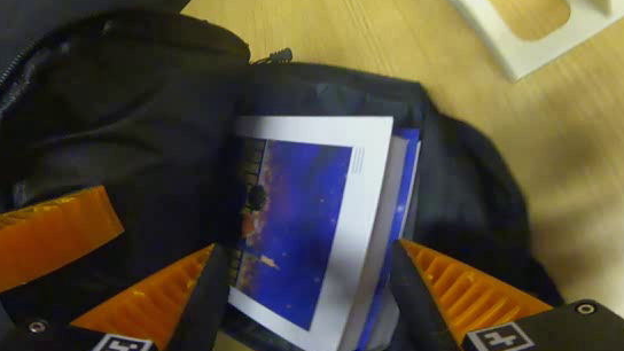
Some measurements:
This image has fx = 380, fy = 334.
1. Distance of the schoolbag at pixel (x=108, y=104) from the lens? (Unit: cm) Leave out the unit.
14.9
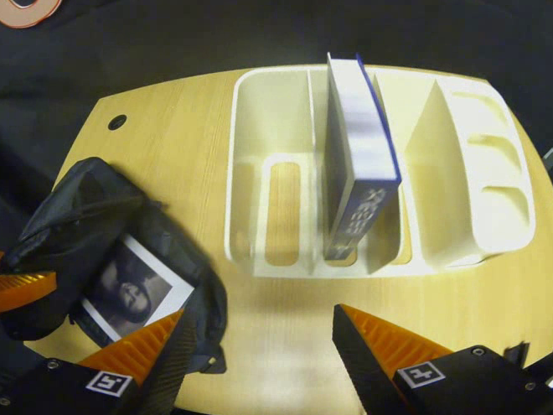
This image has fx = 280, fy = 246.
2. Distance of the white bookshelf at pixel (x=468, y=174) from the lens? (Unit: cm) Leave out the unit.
22.2
